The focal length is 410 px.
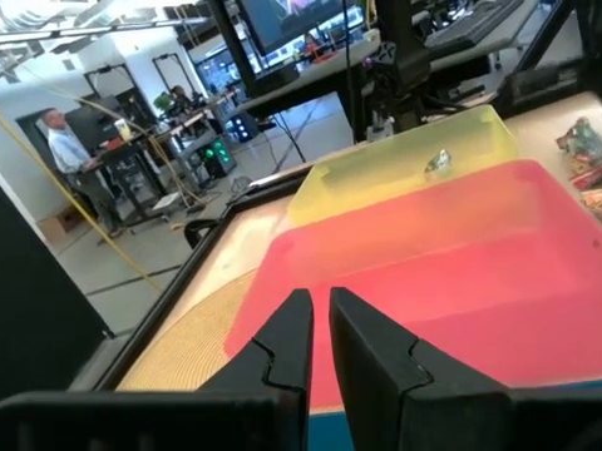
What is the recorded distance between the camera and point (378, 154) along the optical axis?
0.600 meters

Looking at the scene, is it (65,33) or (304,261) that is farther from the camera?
(65,33)

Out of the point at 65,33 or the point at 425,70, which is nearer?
the point at 425,70

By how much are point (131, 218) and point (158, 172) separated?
0.579 meters

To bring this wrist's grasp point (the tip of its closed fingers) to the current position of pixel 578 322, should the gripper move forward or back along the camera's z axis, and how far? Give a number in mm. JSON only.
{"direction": "forward", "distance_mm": 116}

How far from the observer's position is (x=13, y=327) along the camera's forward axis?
1883 mm

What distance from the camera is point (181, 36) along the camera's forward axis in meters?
4.817

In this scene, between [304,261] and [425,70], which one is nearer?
[304,261]

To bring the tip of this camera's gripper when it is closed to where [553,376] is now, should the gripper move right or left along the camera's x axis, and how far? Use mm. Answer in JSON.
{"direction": "right", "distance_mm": 149}

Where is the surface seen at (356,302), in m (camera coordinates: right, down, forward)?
(0.013, 0.018, 0.094)

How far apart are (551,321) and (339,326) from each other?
190mm

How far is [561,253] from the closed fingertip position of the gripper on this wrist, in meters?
0.295

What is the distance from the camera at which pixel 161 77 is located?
473.1 centimetres

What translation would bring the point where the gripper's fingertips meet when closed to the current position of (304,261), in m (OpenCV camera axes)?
(-0.001, 0.018, 0.328)

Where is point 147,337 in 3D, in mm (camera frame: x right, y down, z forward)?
(-193, 141, 496)

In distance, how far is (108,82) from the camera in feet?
14.898

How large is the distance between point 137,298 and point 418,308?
2.689m

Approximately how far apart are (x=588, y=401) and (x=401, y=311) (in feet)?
1.084

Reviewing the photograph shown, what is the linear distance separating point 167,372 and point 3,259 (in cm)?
205.0

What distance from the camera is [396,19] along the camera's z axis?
0.600 m

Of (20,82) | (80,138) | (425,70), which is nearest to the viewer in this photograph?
(425,70)

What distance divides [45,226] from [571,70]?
5144 mm

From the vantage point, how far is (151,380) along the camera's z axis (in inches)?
16.39

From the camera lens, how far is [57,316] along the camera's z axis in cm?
212.2

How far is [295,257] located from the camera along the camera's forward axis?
0.435 meters

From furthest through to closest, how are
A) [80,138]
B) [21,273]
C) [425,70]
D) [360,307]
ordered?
[80,138] > [21,273] > [425,70] > [360,307]

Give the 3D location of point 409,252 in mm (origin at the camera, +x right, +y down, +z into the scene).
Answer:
(109, 27, 416)
